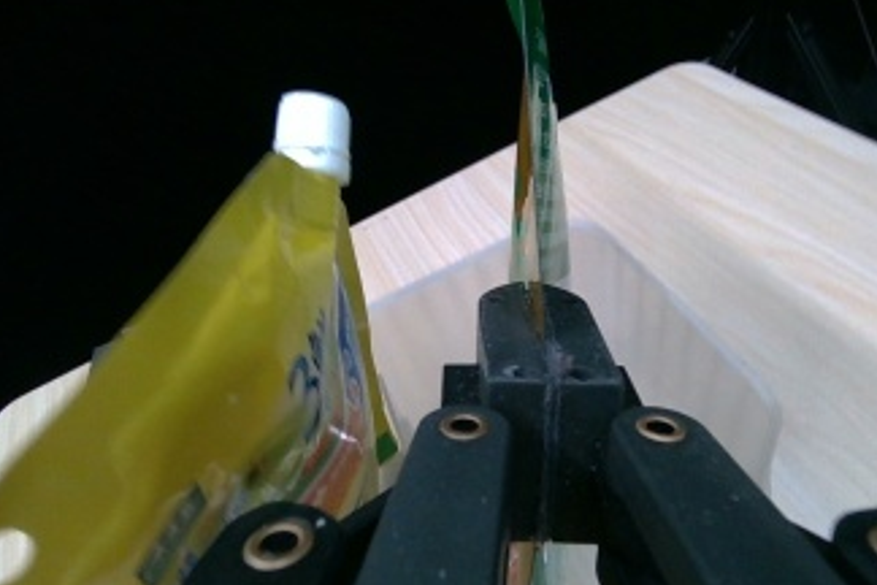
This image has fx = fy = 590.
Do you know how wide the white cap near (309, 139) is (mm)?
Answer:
20 millimetres
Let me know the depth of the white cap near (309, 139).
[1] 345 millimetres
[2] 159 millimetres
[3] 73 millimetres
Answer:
2
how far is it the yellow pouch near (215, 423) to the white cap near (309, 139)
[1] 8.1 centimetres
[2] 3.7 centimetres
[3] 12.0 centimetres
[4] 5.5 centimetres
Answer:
1
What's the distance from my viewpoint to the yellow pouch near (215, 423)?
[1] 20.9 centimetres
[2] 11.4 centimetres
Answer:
2
